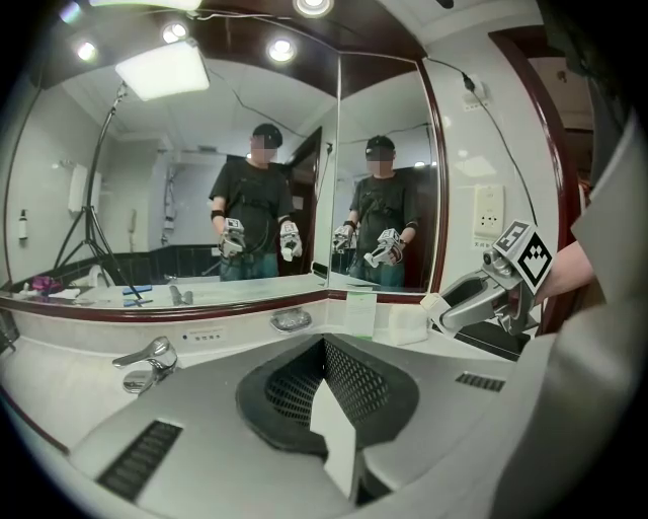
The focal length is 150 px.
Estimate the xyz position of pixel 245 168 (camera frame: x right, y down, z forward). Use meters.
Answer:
(-0.444, -0.535, 0.789)

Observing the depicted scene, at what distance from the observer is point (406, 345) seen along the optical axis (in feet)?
1.278

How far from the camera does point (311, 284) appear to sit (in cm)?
92.7

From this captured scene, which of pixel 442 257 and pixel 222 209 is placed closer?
pixel 442 257

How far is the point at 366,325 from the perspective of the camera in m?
0.432

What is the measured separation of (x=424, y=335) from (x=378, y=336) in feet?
0.507

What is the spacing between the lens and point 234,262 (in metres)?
0.855

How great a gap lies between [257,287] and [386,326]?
674 mm

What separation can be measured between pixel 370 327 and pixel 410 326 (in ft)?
0.441

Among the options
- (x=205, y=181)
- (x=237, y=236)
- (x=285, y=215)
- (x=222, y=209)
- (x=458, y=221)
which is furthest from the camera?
(x=205, y=181)

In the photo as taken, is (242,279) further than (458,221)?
Yes

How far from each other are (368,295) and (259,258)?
73.0cm

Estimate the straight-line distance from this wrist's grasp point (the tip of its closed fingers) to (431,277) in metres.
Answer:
0.501

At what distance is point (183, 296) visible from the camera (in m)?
0.415

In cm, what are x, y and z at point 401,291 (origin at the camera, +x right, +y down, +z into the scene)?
(27.2, 11.2, 46.3)

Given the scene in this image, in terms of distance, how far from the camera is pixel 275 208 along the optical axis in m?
0.942

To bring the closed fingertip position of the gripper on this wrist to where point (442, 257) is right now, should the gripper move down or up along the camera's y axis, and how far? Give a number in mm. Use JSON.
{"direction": "up", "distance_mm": 52}

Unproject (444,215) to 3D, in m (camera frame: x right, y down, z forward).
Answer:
(0.413, -0.139, 0.408)

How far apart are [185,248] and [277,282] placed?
199.7 centimetres

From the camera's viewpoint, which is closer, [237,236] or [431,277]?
[431,277]

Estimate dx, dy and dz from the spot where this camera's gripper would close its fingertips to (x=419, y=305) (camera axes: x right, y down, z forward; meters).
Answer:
(0.313, 0.101, 0.315)

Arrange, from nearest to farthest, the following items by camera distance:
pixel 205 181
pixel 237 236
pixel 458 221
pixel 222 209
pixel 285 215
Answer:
pixel 458 221
pixel 237 236
pixel 222 209
pixel 285 215
pixel 205 181

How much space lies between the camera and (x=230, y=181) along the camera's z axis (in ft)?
2.521

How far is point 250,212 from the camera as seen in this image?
33.55 inches

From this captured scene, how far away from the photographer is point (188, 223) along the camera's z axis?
5.905ft

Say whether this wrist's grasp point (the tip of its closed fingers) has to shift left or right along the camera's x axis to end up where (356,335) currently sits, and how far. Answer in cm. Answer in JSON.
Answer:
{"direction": "right", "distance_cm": 10.7}

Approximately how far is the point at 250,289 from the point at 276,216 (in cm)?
49.0
